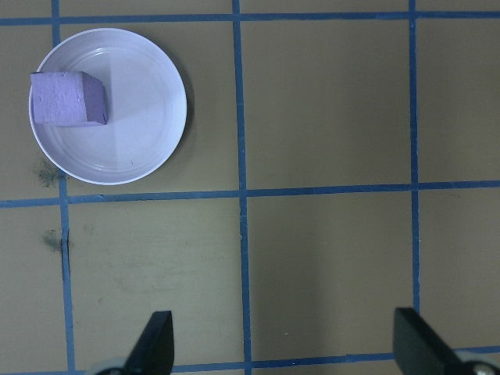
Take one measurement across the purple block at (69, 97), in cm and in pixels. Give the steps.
Physical size ≈ 6.2 cm
Edge pixels: (69, 72), (69, 126)
Size in the image = 126 - 72 = 54 px
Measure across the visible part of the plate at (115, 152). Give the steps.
Physical size ≈ 19.8 cm
Edge pixels: (107, 28), (107, 184)
Size in the image = 184 - 28 = 156 px
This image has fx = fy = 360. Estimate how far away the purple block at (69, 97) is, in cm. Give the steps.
Distance = focal length * physical size / size in the image = 360 * 6.2 / 54 = 41.3 cm
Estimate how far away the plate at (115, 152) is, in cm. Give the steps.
Distance = focal length * physical size / size in the image = 360 * 19.8 / 156 = 45.7 cm
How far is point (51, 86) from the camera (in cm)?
41.6
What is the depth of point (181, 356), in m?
0.493
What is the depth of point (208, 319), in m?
0.494
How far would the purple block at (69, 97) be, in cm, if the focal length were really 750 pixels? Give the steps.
Distance = focal length * physical size / size in the image = 750 * 6.2 / 54 = 86.1 cm
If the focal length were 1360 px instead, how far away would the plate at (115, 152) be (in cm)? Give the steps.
Distance = focal length * physical size / size in the image = 1360 * 19.8 / 156 = 172.6 cm
